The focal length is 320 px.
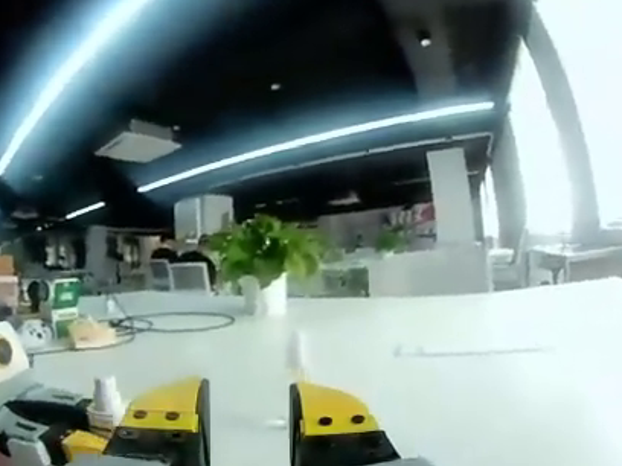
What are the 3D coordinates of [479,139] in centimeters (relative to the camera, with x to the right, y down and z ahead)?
(274.7, -146.3, 455.3)

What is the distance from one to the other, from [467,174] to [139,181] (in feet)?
17.657

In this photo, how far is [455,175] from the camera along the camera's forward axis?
491.5 cm

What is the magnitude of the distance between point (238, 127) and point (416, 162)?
3141 mm

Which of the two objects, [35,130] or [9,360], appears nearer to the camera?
[9,360]

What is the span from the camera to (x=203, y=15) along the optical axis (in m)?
1.991

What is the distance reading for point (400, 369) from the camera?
0.460 metres

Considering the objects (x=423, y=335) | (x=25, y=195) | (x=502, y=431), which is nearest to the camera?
(x=502, y=431)

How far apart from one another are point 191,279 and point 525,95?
4049mm

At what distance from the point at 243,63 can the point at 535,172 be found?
3230mm

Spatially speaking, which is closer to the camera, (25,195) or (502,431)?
(502,431)

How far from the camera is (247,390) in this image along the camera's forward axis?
1.355 feet

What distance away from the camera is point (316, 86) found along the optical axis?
10.256ft

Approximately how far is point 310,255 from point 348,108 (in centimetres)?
304.5

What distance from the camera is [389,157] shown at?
5.152 m

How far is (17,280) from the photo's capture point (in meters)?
0.748

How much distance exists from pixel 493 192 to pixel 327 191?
2929 millimetres

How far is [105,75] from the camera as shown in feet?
7.732

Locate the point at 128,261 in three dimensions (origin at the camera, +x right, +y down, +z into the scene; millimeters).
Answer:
(-3094, 497, 4909)

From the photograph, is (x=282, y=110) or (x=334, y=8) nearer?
(x=334, y=8)

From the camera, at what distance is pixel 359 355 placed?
0.551 metres

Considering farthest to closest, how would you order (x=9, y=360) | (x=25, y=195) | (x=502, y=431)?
(x=25, y=195) > (x=502, y=431) > (x=9, y=360)

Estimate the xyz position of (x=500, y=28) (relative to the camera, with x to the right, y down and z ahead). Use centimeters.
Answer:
(186.4, -186.3, 219.1)
